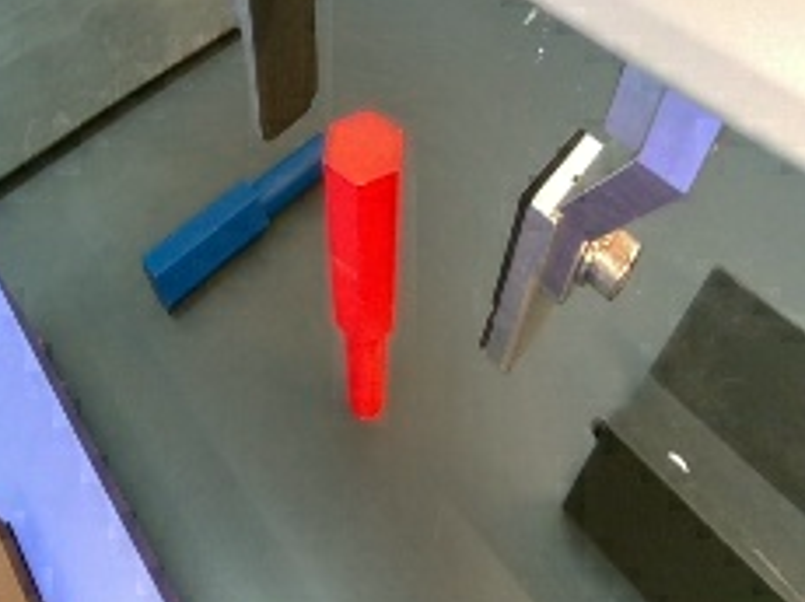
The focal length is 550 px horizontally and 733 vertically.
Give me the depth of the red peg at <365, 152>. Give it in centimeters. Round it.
14 cm
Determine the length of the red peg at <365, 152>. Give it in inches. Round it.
3 in
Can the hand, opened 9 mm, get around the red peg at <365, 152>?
No
